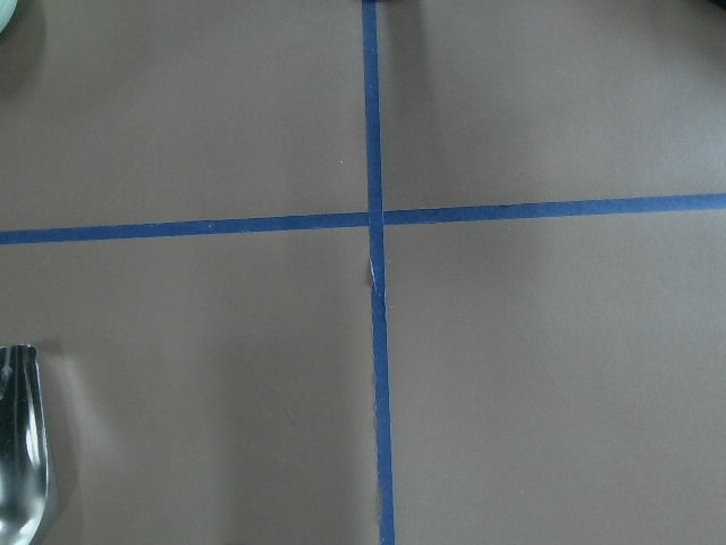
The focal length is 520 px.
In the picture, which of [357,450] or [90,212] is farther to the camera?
[90,212]

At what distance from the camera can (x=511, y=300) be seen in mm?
353

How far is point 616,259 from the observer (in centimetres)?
34.9

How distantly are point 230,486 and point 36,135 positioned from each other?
293 millimetres

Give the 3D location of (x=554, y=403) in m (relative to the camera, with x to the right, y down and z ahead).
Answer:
(0.125, 0.088, 0.347)

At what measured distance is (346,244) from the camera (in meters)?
0.365

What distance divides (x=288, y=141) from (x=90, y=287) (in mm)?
178

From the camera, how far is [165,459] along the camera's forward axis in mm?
365

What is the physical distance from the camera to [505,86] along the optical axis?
1.193ft

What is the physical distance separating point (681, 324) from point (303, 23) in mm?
332

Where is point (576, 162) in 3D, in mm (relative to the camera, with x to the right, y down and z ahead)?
(144, -73, 356)

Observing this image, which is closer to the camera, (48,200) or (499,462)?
(499,462)

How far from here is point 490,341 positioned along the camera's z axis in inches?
13.88

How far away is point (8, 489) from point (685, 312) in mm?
469

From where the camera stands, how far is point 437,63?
1.210 ft

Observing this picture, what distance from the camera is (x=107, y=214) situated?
38.1 centimetres

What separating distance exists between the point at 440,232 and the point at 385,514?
194 mm

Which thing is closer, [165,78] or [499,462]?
[499,462]

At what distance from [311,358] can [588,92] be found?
0.863 feet

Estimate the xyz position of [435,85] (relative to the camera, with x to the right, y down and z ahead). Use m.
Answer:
(0.049, -0.130, 0.368)

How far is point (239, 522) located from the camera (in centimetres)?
35.8
